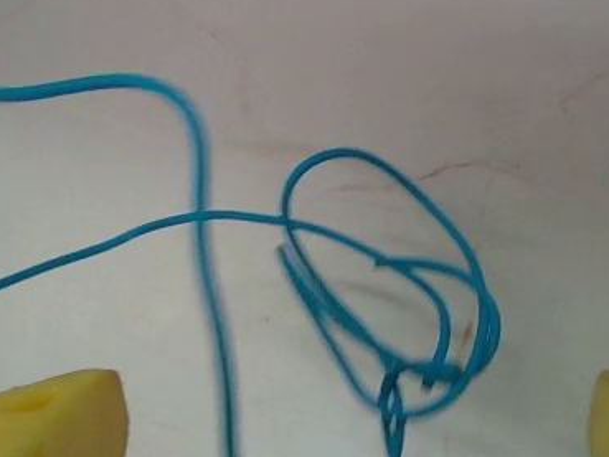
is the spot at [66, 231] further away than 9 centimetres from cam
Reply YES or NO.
YES
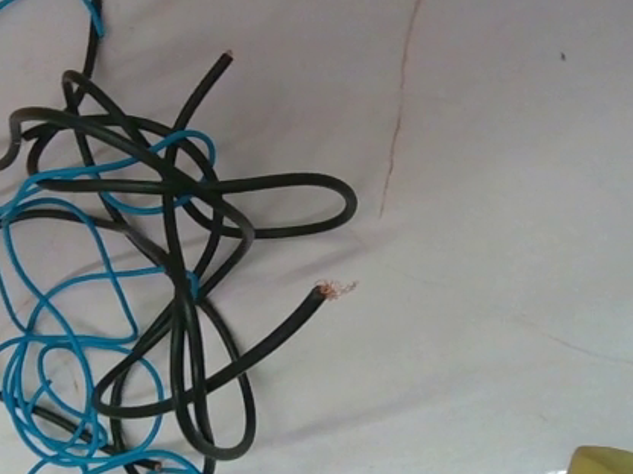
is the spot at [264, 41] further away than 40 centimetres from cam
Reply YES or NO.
NO
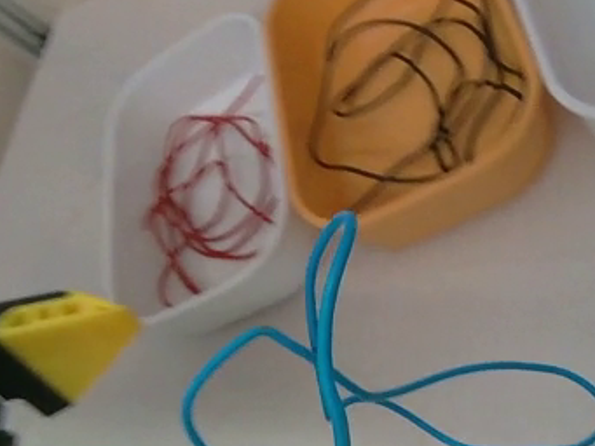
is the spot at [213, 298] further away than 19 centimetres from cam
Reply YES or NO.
YES
